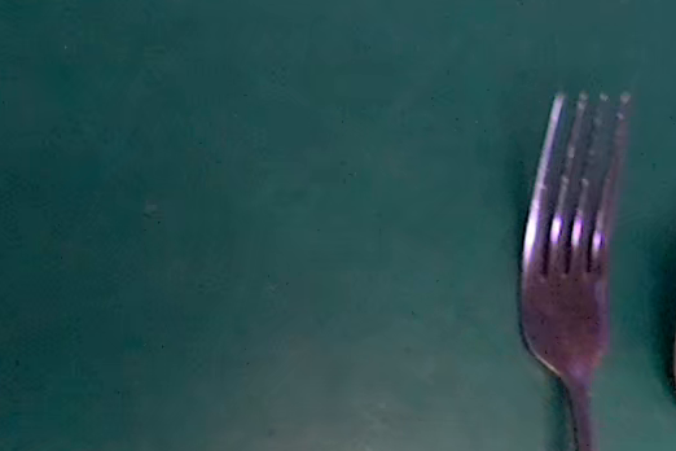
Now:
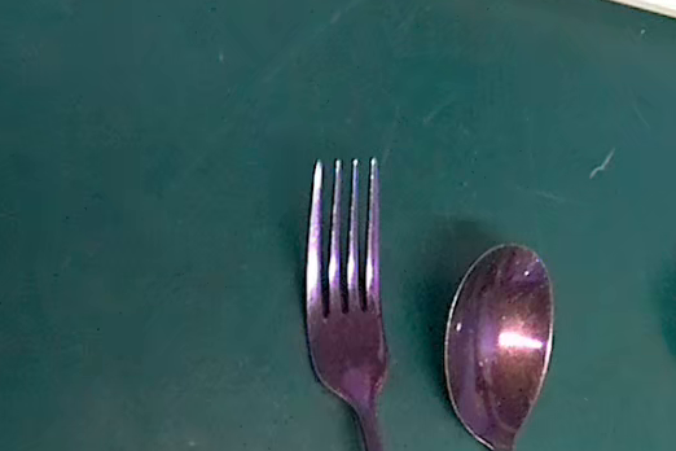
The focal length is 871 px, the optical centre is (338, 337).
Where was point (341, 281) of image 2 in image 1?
[565, 237]
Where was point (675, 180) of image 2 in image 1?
out of view
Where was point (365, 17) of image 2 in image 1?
out of view
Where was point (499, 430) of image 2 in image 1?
out of view
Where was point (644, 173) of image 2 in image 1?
out of view
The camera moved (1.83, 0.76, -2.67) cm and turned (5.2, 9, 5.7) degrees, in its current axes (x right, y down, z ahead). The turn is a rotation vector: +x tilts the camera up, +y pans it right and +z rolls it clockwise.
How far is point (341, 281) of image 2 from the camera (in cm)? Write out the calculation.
In image 1: (565, 237)
Lens distortion: small
With the camera's turn undone = (565, 237) rotated by (-5.2, -9, -5.7) degrees = (416, 304)
Shift in x = 416 − 341 = 75 px
Pixels from centre = 416 − 338 = 78 px
Depth = (focal length × move right − pixels from centre × move ahead) ÷ shift = (871 × 1.83 − 78 × (-2.67)) ÷ 75 = (1593.93 − (-208.26)) ÷ 75 = 1802.19 ÷ 75 = 24.0 cm
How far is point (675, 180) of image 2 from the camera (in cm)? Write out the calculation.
In image 1: out of view, so can't triangulate
Estimated depth ≈ 29.7 cm
